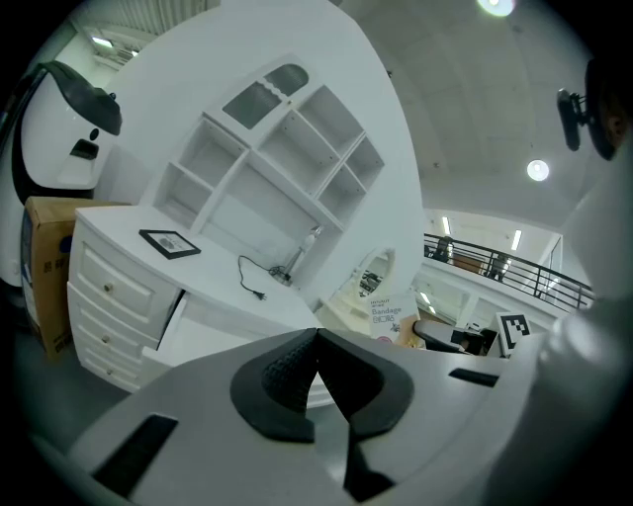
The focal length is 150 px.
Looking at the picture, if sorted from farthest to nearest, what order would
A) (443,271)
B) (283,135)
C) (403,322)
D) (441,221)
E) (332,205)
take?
(441,221)
(443,271)
(332,205)
(283,135)
(403,322)

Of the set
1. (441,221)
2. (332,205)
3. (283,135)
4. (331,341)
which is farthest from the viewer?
(441,221)

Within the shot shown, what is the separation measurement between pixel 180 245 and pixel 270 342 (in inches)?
23.30

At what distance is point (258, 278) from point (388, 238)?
136.7cm

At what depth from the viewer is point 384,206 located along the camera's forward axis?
136.8cm

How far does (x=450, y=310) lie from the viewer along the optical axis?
12.448ft

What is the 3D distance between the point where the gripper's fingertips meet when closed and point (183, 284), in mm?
400

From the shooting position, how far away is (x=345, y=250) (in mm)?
1296

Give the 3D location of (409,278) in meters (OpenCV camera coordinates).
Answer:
(1.436, 0.363, 2.035)

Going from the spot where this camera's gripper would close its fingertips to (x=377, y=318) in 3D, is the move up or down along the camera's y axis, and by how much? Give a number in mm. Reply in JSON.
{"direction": "down", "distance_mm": 59}

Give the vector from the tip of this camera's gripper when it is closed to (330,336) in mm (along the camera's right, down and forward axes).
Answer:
(2, 1, -19)

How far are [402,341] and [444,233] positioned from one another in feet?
21.910

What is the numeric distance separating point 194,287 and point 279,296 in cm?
41.3

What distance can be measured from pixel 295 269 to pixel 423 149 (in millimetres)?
5355

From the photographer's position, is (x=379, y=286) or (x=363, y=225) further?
(x=379, y=286)

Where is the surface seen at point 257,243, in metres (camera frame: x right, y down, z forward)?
(-0.379, -0.071, 0.944)

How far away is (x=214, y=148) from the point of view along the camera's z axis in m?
0.652

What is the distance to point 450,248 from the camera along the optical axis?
11.073 ft

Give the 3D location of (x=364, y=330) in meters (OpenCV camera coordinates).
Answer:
(0.401, 0.624, 1.110)

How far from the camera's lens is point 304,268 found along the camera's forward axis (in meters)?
1.044

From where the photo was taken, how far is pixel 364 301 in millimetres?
1585

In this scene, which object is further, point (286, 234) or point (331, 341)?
point (286, 234)

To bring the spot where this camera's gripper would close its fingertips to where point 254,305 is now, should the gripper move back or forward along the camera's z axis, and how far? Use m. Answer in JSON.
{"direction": "forward", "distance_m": 0.360}

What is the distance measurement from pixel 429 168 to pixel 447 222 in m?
2.037

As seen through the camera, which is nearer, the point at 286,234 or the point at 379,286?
the point at 286,234

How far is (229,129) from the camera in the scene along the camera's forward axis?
493mm

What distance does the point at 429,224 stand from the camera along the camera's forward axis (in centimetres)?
497.1
